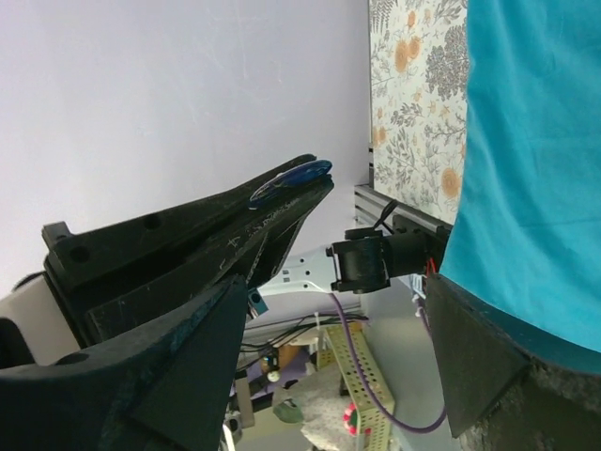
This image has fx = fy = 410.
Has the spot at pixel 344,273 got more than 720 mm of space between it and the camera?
nope
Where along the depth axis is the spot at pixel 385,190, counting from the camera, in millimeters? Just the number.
723
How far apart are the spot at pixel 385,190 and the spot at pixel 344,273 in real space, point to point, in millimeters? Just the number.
241
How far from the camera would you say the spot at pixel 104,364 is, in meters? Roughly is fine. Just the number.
0.07
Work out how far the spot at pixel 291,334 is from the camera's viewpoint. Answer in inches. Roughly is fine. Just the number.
37
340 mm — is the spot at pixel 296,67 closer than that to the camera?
nope
